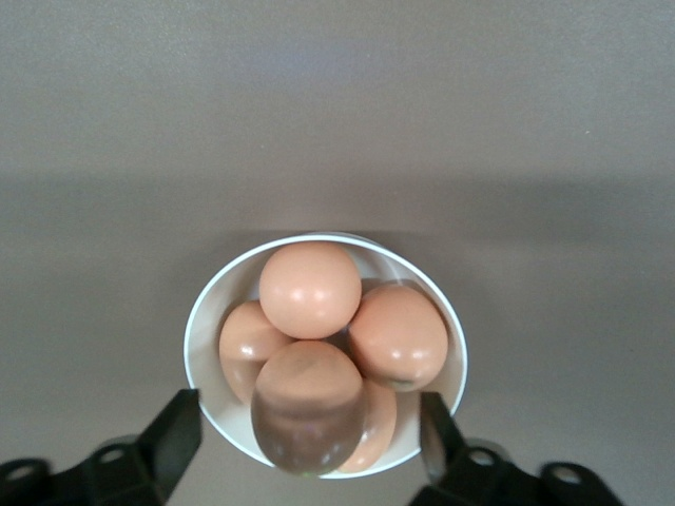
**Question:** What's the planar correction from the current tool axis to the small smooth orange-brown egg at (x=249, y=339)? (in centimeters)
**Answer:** Shift 2.8 cm left and 2.1 cm up.

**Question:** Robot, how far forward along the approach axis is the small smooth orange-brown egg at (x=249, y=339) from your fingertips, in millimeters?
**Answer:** 15 mm more.

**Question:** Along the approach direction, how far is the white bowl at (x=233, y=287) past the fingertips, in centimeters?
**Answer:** About 2.2 cm.

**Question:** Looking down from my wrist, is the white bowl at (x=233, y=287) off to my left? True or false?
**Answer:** True

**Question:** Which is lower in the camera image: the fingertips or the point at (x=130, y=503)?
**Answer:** In the camera image, the point at (x=130, y=503) appears lower than the fingertips.

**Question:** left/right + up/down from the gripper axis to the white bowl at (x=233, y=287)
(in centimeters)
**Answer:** Move 3.6 cm left and 4.3 cm up.

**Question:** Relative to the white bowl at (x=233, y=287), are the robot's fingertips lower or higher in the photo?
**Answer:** In the photo, the robot's fingertips appear lower than the white bowl at (x=233, y=287).

